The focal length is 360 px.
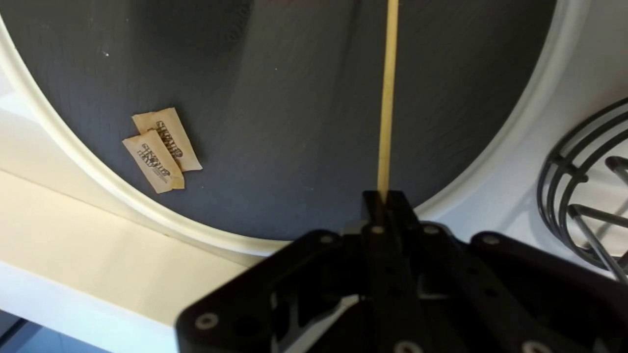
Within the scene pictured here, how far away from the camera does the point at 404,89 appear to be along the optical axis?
0.27 m

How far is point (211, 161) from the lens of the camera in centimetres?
33.6

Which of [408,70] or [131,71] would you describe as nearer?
[408,70]

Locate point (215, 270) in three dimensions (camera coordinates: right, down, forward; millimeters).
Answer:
(-118, 108, 417)

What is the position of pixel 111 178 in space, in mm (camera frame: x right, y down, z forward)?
(-208, 1, 365)

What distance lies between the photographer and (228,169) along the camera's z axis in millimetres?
338

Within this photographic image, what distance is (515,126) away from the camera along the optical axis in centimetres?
26.1

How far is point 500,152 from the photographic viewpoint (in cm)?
27.3

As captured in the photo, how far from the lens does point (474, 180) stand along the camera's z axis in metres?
0.29

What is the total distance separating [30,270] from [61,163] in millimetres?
118

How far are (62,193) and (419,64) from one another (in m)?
0.42

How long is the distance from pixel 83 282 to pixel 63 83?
0.19 metres

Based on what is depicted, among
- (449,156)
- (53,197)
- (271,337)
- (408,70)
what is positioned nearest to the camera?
(271,337)

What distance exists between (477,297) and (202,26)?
266 mm

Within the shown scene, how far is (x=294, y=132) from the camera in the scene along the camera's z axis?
0.30 m

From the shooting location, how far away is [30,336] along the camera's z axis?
0.47m

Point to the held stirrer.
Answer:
[387,98]

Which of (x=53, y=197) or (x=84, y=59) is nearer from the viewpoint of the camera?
(x=84, y=59)
